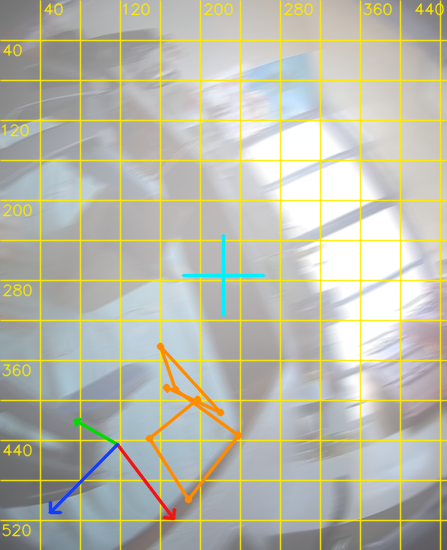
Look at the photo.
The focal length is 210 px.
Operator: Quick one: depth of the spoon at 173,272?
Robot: 0.19 meters
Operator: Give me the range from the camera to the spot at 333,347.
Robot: 1.27 meters
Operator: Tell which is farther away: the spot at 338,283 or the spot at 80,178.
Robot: the spot at 338,283
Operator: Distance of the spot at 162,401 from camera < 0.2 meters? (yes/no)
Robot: no
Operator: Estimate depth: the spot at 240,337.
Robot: 1.22 meters
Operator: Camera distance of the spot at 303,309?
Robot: 1.41 meters
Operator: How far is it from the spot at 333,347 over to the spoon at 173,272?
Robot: 1.50 meters
